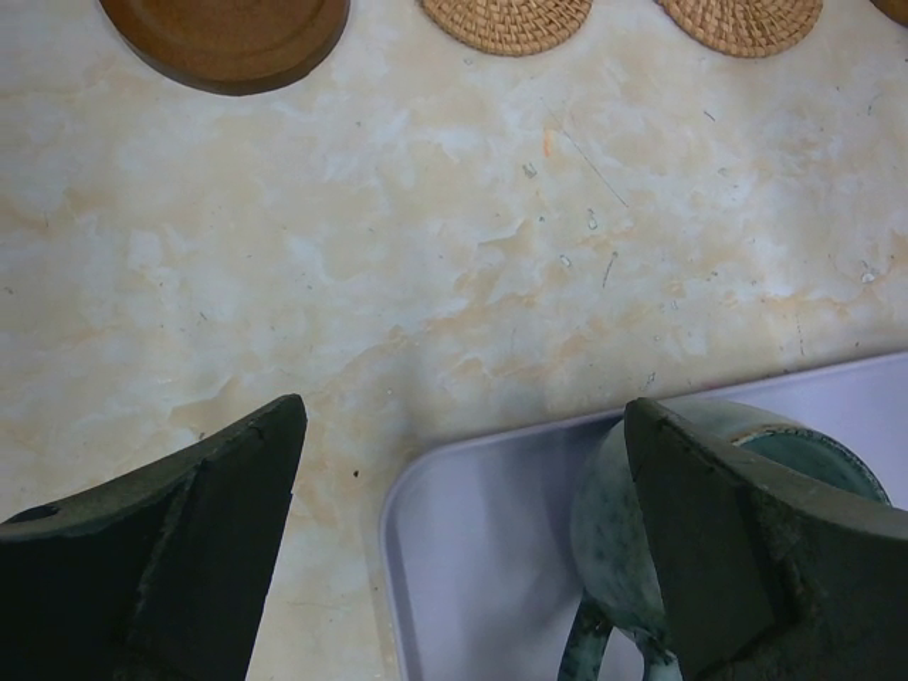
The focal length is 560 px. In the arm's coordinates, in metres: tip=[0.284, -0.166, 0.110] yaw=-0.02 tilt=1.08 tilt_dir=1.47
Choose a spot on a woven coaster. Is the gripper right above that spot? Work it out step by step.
Woven coaster: at (497, 27)
Where the gripper would land: (432, 429)
Gap right in the picture ≈ 0.027 m
Gap up in the picture ≈ 0.193 m
Picture right, in the arm's axes = (cos(yaw), sin(yaw)) = (cos(-0.02), sin(-0.02)) = (1.000, -0.020)
Picture up, in the arm's axes = (-sin(yaw), cos(yaw)) = (0.020, 1.000)
Move = gap right * picture right + gap up * picture up = 0.027 * (1.000, -0.020) + 0.193 * (0.020, 1.000) = (0.031, 0.192) m
Target = tip + move = (0.284, -0.166) + (0.031, 0.192) = (0.315, 0.026) m
Length of the move = sqrt(0.031^2 + 0.192^2) = 0.194 m
Lined up (within 0.02 m)? 0.194 >= 0.02, so no
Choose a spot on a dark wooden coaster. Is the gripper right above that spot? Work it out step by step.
Dark wooden coaster: at (216, 46)
Where the gripper would land: (432, 429)
Gap right in the picture ≈ -0.099 m
Gap up in the picture ≈ 0.163 m
Picture right, in the arm's axes = (cos(yaw), sin(yaw)) = (cos(-0.02), sin(-0.02)) = (1.000, -0.020)
Picture up, in the arm's axes = (-sin(yaw), cos(yaw)) = (0.020, 1.000)
Move = gap right * picture right + gap up * picture up = -0.099 * (1.000, -0.020) + 0.163 * (0.020, 1.000) = (-0.096, 0.165) m
Target = tip + move = (0.284, -0.166) + (-0.096, 0.165) = (0.188, -0.001) m
Length of the move = sqrt((-0.096)^2 + 0.165^2) = 0.191 m
Lined up (within 0.02 m)? 0.191 >= 0.02, so no
